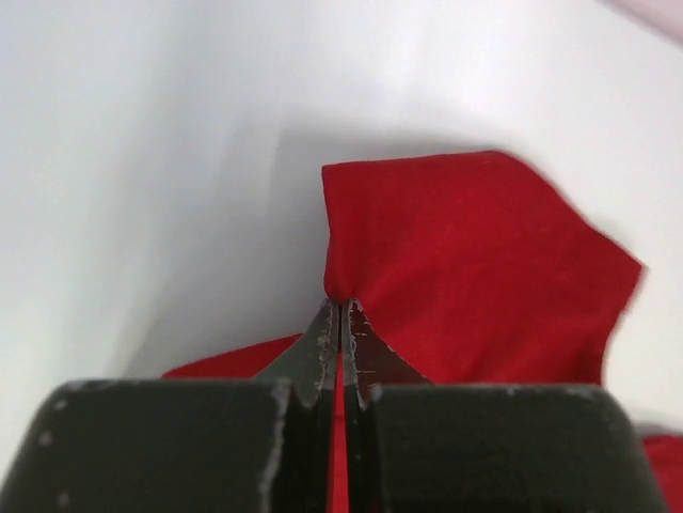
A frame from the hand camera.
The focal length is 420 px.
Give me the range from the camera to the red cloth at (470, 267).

7.4 inches

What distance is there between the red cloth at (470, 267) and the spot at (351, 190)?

2.6 inches

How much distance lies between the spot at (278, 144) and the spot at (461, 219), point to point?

3.3 inches

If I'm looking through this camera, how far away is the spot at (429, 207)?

6.9 inches

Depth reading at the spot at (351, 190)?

6.6 inches

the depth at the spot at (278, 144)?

6.5 inches

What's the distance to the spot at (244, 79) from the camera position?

6.2 inches

